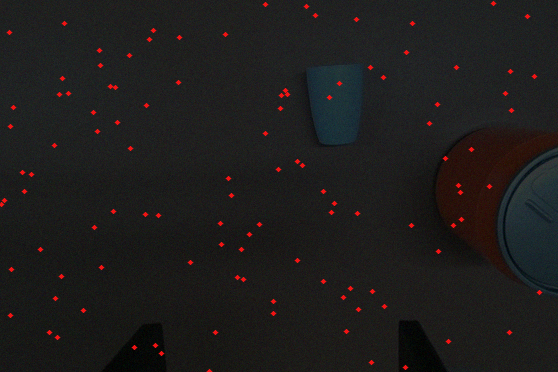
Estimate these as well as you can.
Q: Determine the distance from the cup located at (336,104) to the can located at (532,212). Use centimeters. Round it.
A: 27 cm
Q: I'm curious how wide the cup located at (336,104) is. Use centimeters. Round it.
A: 7 cm
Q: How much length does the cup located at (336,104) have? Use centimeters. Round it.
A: 11 cm
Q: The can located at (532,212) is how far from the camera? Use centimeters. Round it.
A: 41 cm
